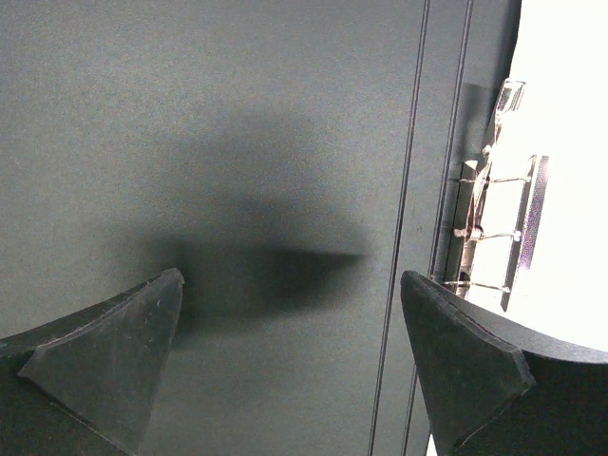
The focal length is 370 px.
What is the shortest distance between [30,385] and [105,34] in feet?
0.374

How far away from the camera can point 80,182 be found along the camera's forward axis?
0.446 ft

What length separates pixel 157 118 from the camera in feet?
0.447

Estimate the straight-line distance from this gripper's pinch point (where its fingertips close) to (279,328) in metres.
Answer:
0.030

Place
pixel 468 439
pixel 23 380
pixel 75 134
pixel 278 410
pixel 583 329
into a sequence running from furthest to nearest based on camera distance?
pixel 583 329, pixel 278 410, pixel 75 134, pixel 468 439, pixel 23 380

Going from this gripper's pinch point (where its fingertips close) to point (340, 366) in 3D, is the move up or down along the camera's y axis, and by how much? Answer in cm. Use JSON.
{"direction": "down", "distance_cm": 4.5}

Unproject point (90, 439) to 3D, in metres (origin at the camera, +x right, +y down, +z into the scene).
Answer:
(-0.051, 0.049, 0.087)

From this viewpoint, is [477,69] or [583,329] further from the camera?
[583,329]

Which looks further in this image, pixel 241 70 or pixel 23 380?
pixel 241 70

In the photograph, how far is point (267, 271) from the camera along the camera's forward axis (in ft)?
0.522

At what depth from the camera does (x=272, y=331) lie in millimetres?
166

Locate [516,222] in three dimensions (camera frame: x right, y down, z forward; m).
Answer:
(0.091, -0.004, 0.161)

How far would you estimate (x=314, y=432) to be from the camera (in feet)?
0.606

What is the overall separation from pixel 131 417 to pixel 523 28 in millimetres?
207

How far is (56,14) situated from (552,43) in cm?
19.5

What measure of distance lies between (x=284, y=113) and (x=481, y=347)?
0.107 meters

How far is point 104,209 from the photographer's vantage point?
0.458 ft

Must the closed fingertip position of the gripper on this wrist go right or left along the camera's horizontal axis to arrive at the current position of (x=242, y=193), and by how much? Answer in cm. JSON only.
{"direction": "left", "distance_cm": 1.9}

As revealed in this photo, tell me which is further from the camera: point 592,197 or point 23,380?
point 592,197

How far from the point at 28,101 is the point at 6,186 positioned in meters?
0.031

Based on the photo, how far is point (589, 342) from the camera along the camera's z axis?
210 mm

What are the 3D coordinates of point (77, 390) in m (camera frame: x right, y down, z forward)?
(-0.051, 0.035, 0.082)

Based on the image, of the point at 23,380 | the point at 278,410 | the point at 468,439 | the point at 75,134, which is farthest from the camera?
the point at 278,410

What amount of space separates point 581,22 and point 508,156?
0.065 metres

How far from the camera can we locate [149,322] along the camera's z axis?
11.9cm

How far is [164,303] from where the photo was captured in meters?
0.132

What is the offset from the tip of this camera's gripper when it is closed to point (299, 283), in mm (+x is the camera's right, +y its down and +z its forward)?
(3, 3, 15)
